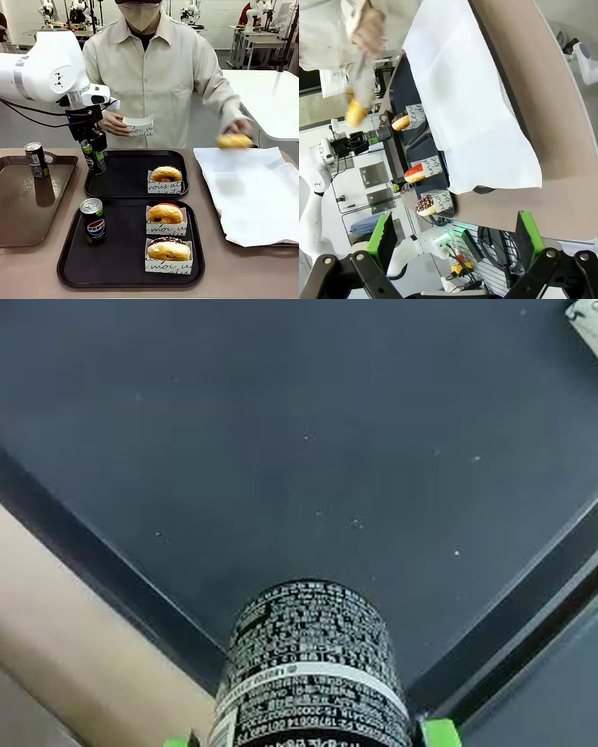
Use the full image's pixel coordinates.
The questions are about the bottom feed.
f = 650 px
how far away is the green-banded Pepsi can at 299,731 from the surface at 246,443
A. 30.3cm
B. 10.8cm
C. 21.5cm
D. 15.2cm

D

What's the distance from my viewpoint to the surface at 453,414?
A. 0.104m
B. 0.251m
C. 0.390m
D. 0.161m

B

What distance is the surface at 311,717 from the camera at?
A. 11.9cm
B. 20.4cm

A

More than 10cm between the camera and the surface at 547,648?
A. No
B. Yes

B

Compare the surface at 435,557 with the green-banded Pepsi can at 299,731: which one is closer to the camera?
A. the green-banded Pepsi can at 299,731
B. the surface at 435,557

A

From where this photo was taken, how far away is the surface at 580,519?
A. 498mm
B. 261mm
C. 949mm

B

